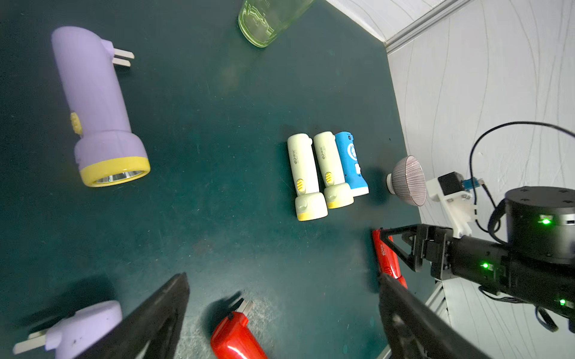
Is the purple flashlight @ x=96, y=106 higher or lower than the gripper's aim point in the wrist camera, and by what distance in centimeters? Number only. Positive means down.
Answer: -6
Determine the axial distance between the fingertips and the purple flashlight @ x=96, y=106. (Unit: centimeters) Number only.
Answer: 10
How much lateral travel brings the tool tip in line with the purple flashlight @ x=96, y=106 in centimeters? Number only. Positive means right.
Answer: -15
